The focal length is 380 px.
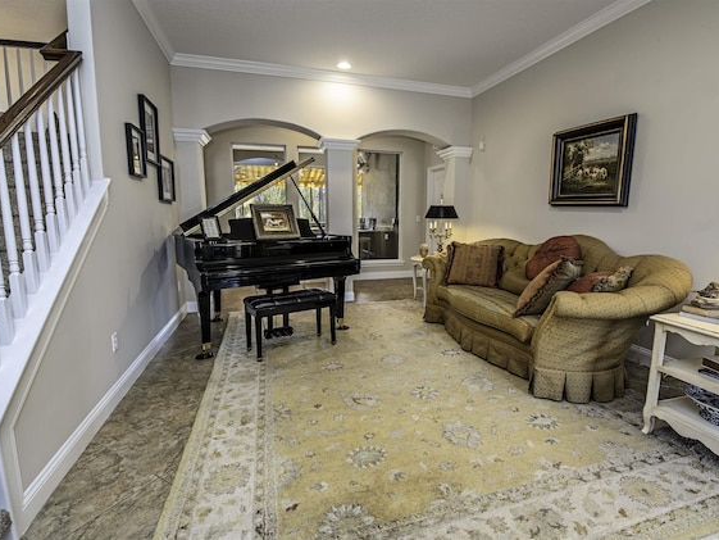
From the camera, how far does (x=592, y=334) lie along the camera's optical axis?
2327mm

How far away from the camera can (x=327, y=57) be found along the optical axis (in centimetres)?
421

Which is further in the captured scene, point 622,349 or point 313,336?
point 313,336

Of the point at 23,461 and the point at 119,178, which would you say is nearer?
the point at 23,461

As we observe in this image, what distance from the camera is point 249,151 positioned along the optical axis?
7.59 metres

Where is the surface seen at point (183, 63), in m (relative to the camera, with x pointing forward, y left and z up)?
(4.32, 1.97, 2.32)

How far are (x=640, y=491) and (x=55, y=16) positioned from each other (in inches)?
229

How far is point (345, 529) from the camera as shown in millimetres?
1490

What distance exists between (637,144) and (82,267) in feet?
13.1

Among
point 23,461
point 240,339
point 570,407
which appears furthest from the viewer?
point 240,339

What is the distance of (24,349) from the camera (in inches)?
60.7

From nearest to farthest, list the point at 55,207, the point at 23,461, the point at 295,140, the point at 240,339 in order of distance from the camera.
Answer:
the point at 23,461 → the point at 55,207 → the point at 240,339 → the point at 295,140

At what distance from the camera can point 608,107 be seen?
128 inches

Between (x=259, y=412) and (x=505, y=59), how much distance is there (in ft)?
14.4

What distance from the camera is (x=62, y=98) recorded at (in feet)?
6.88

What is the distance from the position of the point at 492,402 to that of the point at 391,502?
1.13 meters

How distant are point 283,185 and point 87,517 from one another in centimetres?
639

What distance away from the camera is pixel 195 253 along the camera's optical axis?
3172 mm

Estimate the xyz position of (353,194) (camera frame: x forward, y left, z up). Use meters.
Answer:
(5.05, 0.08, 1.01)

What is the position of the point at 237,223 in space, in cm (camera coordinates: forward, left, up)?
(389, 123, 47)

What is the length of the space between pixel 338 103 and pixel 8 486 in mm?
4569

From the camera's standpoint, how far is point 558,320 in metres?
2.35
